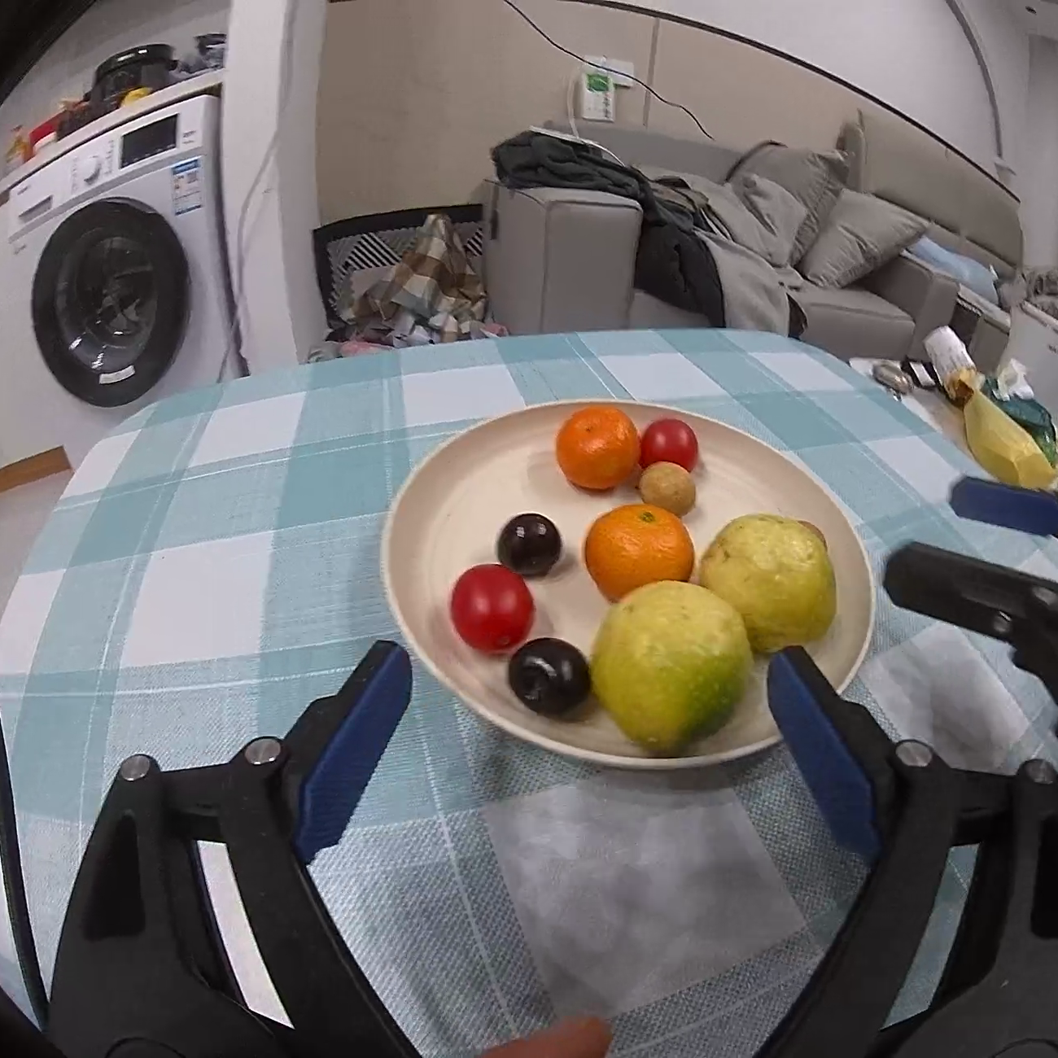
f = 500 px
**I'm wondering how far the yellow bag seen at (1002, 446) is from the dark round fruit seen at (545, 674). Reply in plain English.**
Roughly 25 inches.

**How wide does the yellow-green speckled fruit seen at (672, 652) measure? Reply in plain English.**
Best guess: 2 inches.

**What's the depth to the yellow bag? Reply in plain English.**
The depth is 18 inches.

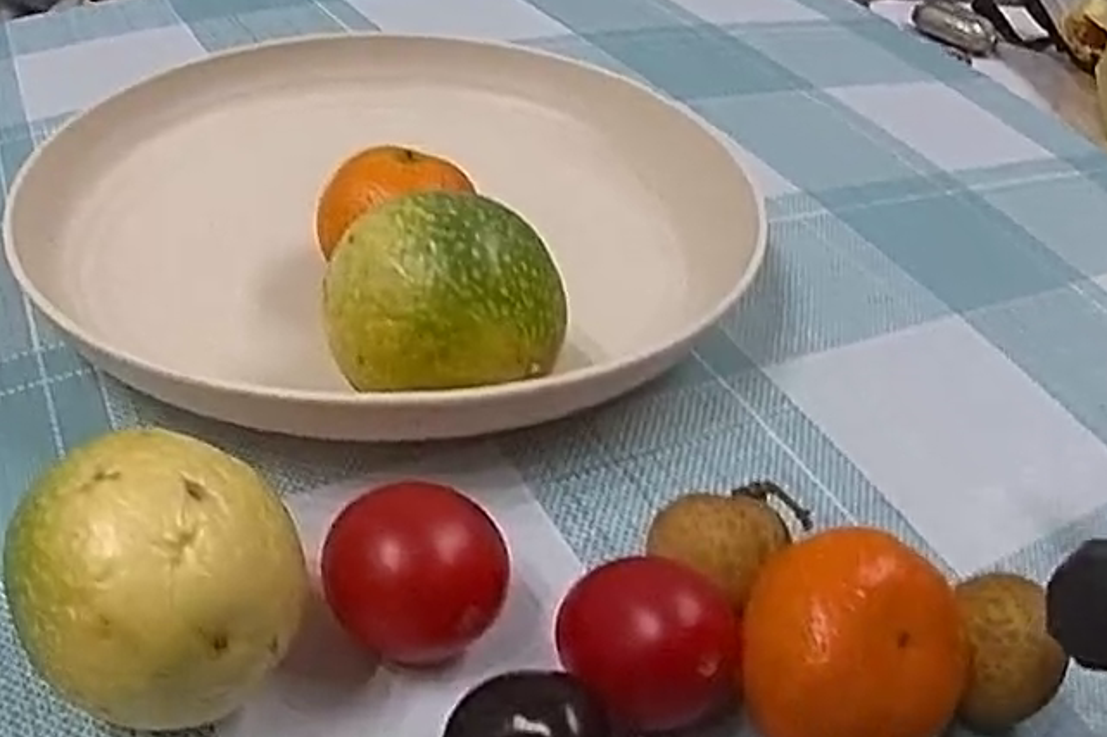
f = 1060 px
**I'm wondering how far the speckled green fruit seen at (441, 292) is from the cream round plate seen at (163, 221). Reply in plain English.**
Roughly 5 inches.

**How wide does the speckled green fruit seen at (441, 292) measure? Reply in plain English.**
Best guess: 2 inches.

**What's the depth to the cream round plate? Reply in plain English.**
The depth is 11 inches.

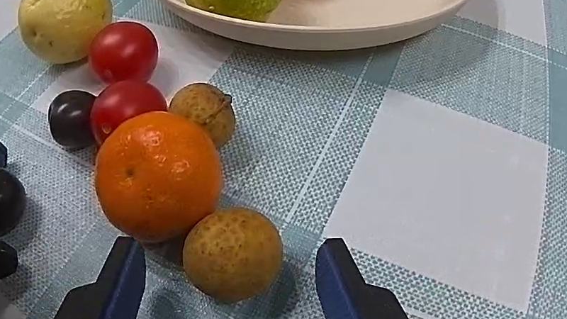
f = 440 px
**I'm wondering how far the yellow-green fruit seen at (233, 254) is from the yellow fruit seen at (201, 103). Reply in plain English.**
Roughly 2 inches.

**How wide does the yellow-green fruit seen at (233, 254) measure? Reply in plain English.**
Best guess: 1 inch.

**What's the depth to the yellow-green fruit seen at (233, 254)? Reply in plain English.**
The depth is 4 inches.

